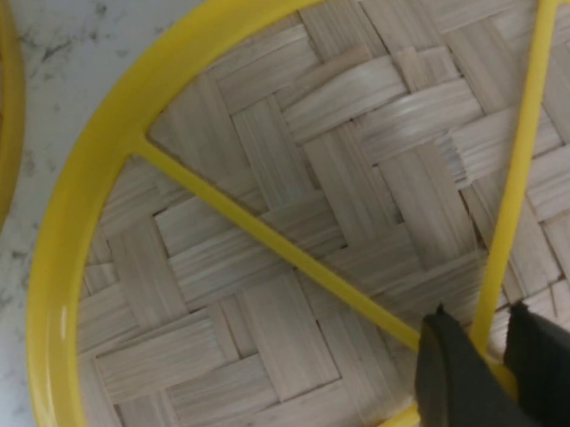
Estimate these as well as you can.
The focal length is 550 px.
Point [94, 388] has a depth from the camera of 16.7 cm.
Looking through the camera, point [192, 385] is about 16.3 cm away.
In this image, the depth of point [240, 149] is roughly 17.1 cm.
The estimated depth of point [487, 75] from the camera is 17.3 cm.
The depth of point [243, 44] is 17.8 cm.
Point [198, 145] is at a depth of 17.3 cm.
